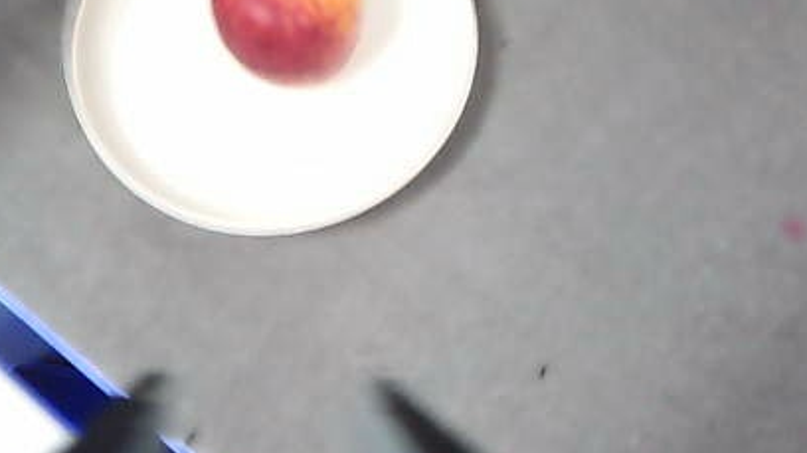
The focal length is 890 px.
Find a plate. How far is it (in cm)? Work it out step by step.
Pixel: (242, 153)
Edge pixels: (64, 41), (475, 41)
Apparent size = 475 - 64 = 411 px
True size: about 20.4 cm
Depth = focal length * true size / apparent size = 890 * 20.4 / 411 = 44.2 cm
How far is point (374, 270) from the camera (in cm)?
42.8
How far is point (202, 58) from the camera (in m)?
0.461
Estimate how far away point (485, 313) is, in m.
0.417
